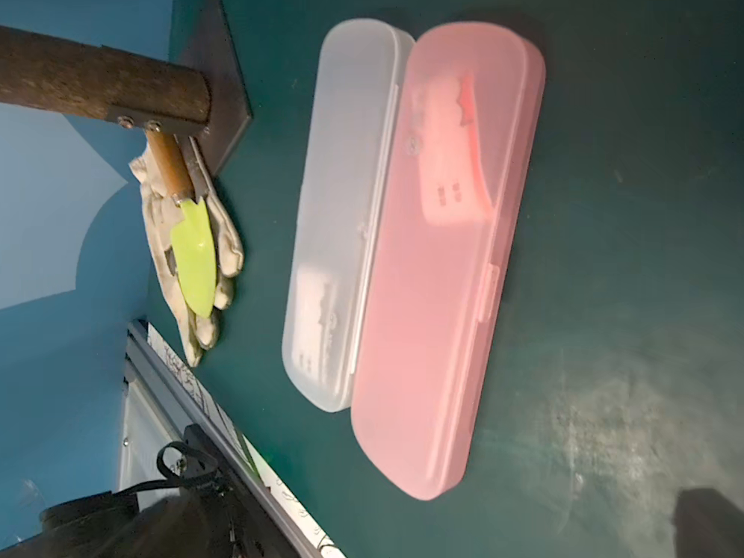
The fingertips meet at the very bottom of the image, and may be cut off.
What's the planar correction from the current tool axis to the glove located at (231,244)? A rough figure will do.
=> 7 in left / 4 in down
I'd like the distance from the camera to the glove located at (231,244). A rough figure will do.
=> About 17 in
